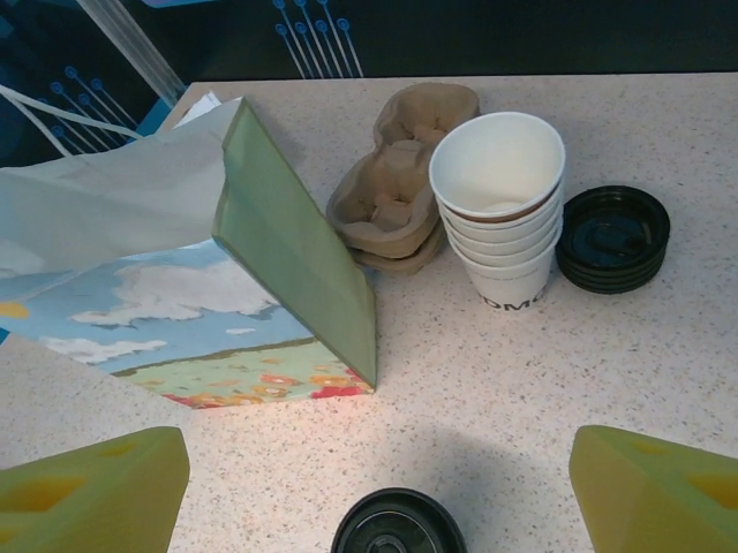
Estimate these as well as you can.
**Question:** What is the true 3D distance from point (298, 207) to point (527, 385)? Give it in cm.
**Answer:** 25.0 centimeters

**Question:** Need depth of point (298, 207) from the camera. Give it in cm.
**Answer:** 32.1 centimeters

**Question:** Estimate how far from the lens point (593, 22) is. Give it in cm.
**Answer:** 49.9 centimeters

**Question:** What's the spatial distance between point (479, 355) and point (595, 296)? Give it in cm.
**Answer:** 12.0 centimeters

